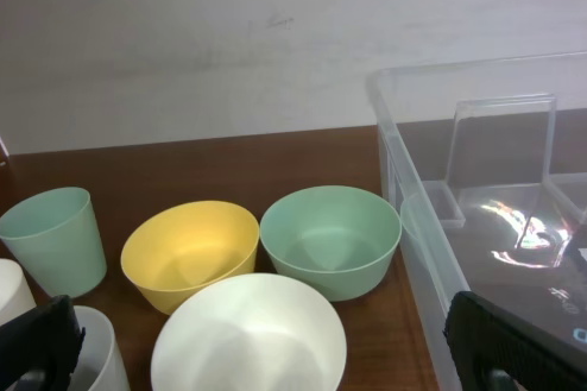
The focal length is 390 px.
For the arm to point straight at the white bowl near 251,338, its up/down shift in the gripper's own frame is 15.8 centimetres down.
The off-center distance of the container near 512,166 from the gripper centerline is 26.2 centimetres to the right.
Measured against the claw, the white bowl near 251,338 lies left.
